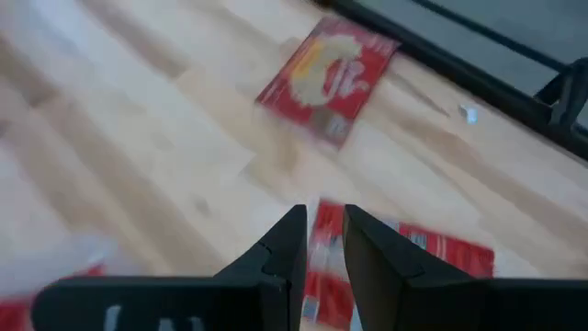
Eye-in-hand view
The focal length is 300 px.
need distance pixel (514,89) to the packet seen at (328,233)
About 27.8 centimetres
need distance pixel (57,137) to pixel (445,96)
About 44.2 centimetres
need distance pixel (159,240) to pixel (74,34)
About 32.4 centimetres
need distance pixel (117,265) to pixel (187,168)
About 10.7 centimetres
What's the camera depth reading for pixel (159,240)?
About 27.3 centimetres
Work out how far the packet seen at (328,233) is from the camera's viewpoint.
About 26.8 centimetres
